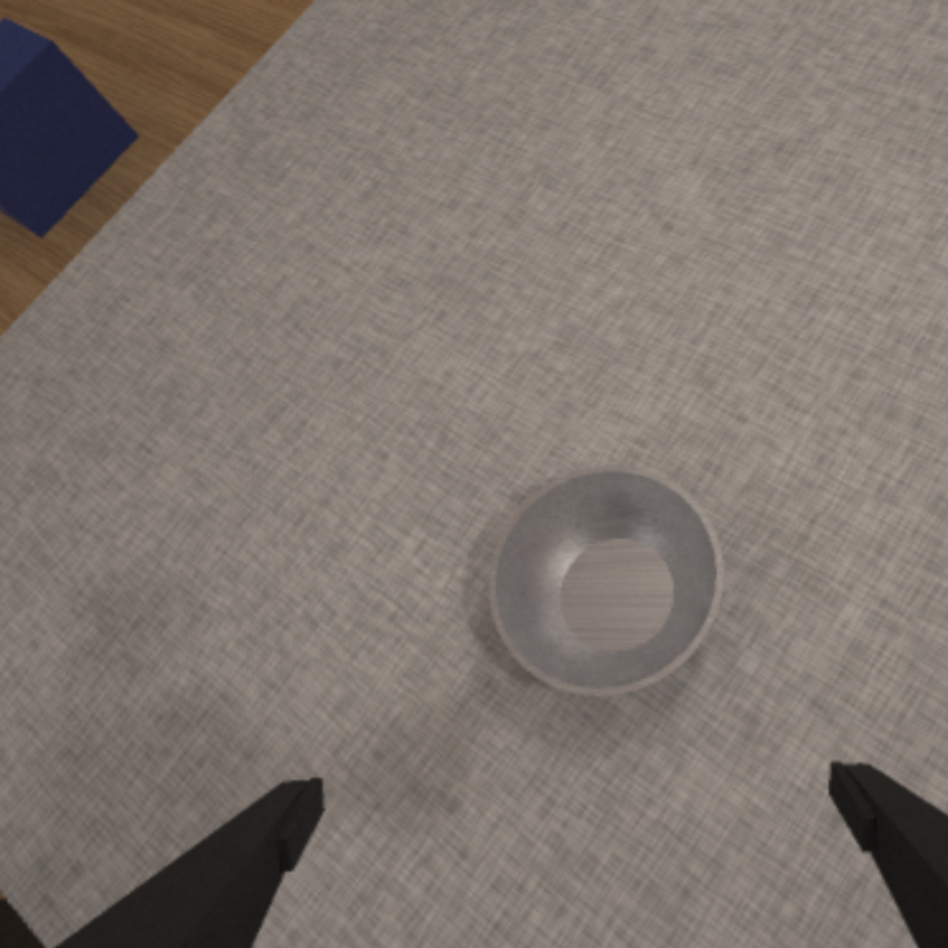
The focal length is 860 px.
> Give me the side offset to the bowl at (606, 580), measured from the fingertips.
0.6 inches right, approximately.
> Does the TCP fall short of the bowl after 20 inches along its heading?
no
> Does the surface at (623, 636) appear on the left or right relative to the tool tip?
It's right for the surface at (623, 636).
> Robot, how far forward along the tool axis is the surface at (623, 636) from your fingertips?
About 8.5 inches, forward only.
